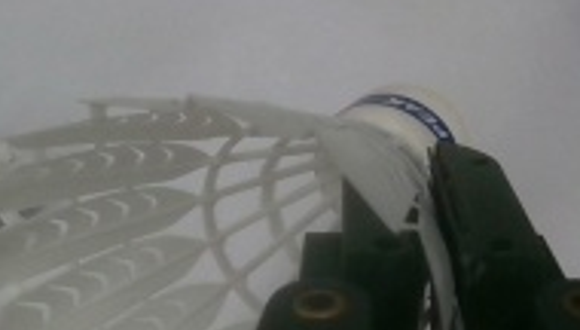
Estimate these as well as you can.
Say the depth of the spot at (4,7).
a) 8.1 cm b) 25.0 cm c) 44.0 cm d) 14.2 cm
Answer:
b
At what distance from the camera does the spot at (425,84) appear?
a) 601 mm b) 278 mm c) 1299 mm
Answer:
b
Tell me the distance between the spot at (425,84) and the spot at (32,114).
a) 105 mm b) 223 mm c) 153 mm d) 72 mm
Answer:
c
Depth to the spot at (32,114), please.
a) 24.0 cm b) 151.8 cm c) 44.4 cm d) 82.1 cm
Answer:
a
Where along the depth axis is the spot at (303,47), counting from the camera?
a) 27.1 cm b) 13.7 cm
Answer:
a
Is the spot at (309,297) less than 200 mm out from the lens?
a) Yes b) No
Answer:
a
